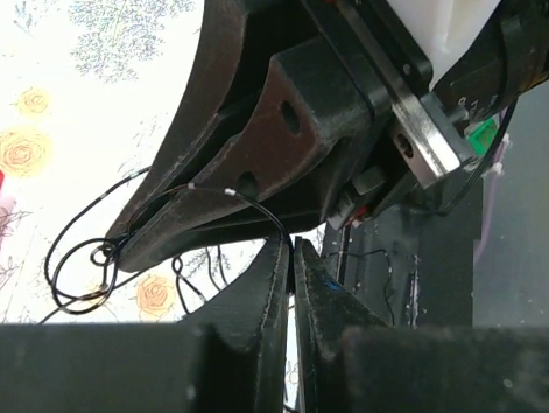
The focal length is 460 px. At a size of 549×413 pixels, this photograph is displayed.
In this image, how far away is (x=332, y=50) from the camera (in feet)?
0.310

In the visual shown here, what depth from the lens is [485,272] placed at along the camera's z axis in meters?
0.398

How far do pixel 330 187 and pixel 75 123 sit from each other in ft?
0.926

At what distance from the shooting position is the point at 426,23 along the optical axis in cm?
8.7

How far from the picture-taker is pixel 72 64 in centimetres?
36.7

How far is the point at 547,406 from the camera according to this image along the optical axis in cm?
3.0

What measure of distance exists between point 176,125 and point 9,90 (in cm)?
27.3

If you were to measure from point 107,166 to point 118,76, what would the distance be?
3.14 inches

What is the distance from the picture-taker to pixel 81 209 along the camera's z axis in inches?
13.13

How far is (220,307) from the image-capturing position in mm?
88

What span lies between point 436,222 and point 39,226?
12.49 inches

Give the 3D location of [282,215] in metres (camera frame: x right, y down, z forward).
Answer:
(0.003, 0.003, 0.161)

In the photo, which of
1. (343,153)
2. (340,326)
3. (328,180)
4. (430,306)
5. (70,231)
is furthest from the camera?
(430,306)

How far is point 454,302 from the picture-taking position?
1.244 feet

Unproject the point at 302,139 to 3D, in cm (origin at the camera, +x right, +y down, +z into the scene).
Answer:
(0.6, -1.4, 9.8)

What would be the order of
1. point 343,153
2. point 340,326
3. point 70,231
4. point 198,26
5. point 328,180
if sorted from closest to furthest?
point 340,326, point 343,153, point 328,180, point 70,231, point 198,26

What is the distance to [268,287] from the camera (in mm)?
99

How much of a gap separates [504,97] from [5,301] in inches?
12.25

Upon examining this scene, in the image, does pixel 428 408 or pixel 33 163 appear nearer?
pixel 428 408

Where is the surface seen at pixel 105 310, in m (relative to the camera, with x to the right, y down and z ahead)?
(-0.114, 0.070, 0.316)

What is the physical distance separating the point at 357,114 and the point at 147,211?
94 millimetres

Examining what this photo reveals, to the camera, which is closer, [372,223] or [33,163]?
[33,163]

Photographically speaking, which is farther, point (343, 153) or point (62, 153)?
point (62, 153)
